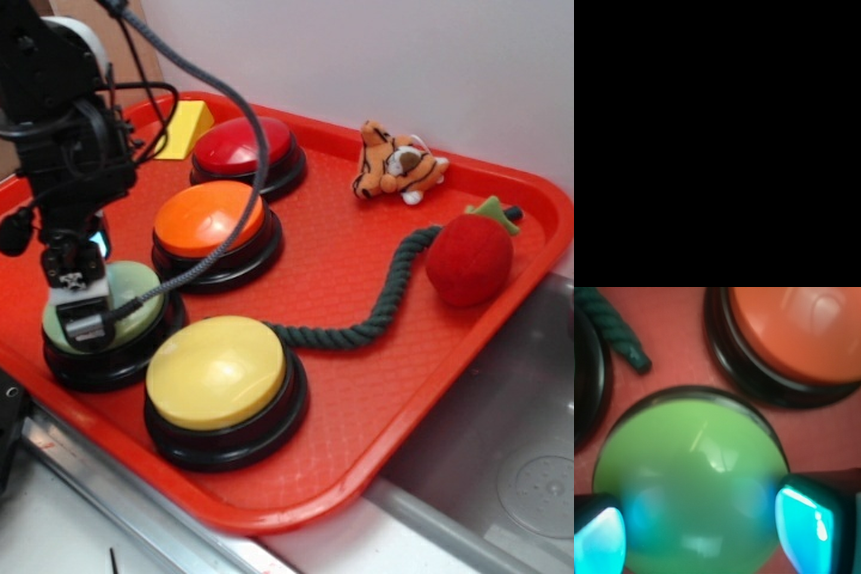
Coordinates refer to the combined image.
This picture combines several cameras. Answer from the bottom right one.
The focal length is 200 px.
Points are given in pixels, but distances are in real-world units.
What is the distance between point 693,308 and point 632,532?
3.96 inches

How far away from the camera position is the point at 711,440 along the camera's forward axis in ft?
0.209

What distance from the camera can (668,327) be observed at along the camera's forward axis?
0.092 m

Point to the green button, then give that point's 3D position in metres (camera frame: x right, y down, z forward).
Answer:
[691, 466], at (-0.008, 0.012, 0.063)

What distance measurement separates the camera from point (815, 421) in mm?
103

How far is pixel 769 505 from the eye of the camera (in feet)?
0.222

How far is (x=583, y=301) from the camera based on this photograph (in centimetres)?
7.7

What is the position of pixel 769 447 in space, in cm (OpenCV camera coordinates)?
(1.7, 0.6, 6.7)

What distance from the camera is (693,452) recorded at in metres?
0.063

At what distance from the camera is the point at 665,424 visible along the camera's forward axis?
0.062 metres

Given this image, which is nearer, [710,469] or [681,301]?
[710,469]

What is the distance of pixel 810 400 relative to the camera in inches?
3.44

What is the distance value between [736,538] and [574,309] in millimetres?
111

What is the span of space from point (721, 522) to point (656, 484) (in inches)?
0.98

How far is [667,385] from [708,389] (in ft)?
0.082

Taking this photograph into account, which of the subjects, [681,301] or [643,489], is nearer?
[643,489]

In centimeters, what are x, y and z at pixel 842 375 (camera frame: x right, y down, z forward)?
(4.4, -1.9, 7.0)
